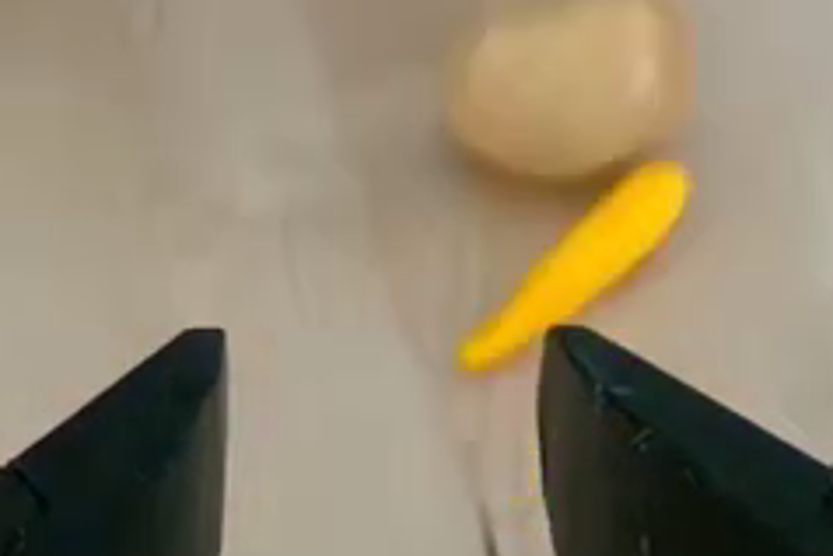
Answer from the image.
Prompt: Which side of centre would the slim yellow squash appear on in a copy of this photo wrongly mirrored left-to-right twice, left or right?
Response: Right.

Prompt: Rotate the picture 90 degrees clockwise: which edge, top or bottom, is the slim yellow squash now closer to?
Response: Bottom.

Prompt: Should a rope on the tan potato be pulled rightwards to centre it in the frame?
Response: No.

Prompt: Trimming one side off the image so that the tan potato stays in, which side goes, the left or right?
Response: Left.

